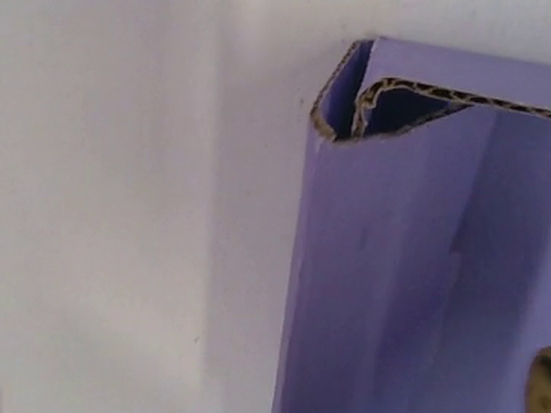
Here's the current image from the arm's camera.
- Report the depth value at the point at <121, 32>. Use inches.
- 4.9 inches
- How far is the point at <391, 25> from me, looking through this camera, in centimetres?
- 10.9 centimetres
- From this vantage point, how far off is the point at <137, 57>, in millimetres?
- 126 millimetres
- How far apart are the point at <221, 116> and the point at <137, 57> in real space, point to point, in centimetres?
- 2.2 centimetres
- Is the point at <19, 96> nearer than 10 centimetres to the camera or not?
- no
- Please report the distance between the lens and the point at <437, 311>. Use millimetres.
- 127 millimetres
